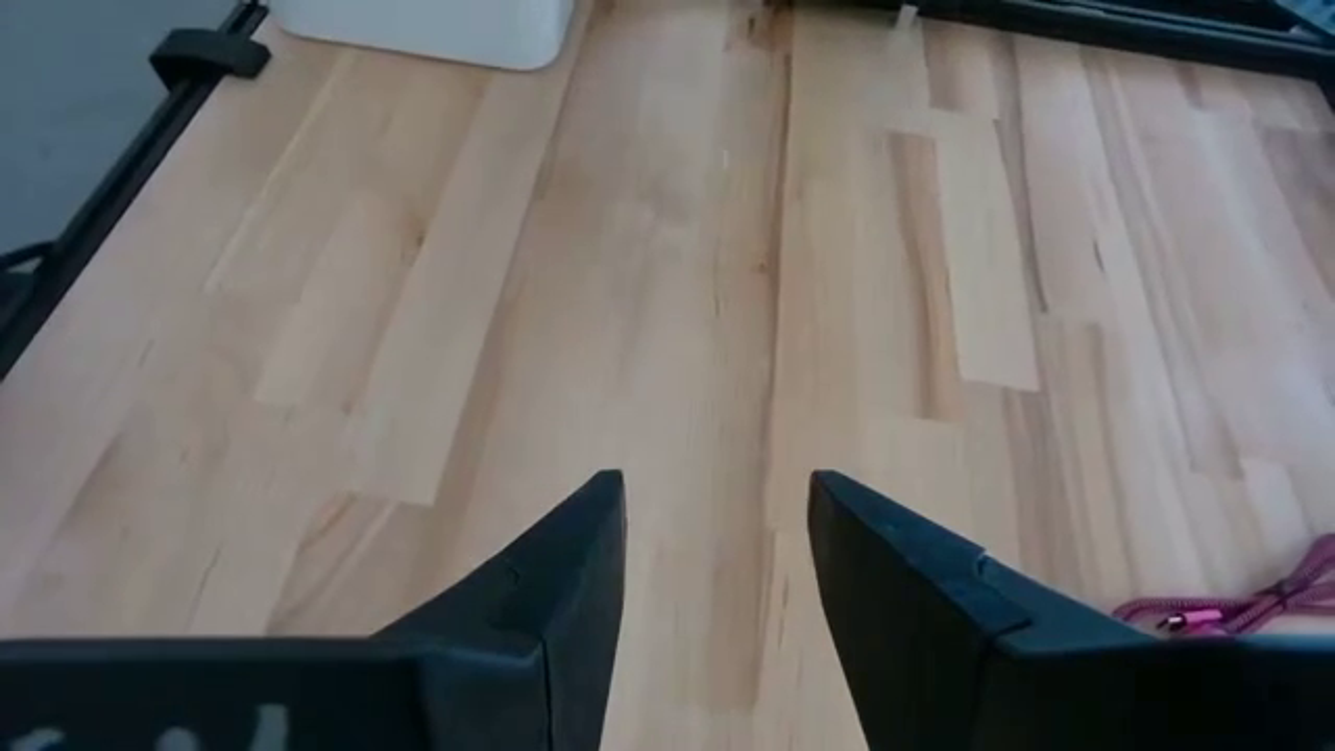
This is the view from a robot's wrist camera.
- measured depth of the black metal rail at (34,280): 12.2 inches.
